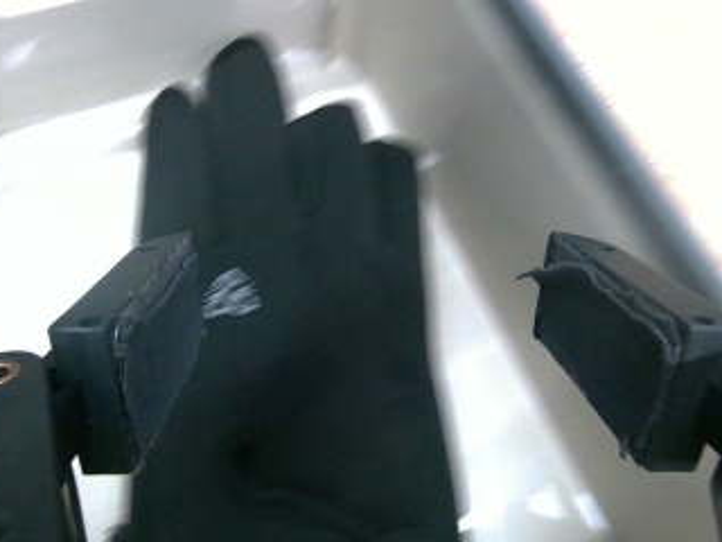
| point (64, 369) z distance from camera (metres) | 0.07 |
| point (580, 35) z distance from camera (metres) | 0.26 |
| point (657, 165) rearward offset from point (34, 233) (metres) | 0.04 |
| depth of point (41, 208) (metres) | 0.20 |
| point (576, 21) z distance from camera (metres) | 0.26 |
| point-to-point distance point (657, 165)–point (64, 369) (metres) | 0.26 |
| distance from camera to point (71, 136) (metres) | 0.22 |
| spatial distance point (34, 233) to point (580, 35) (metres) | 0.28 |
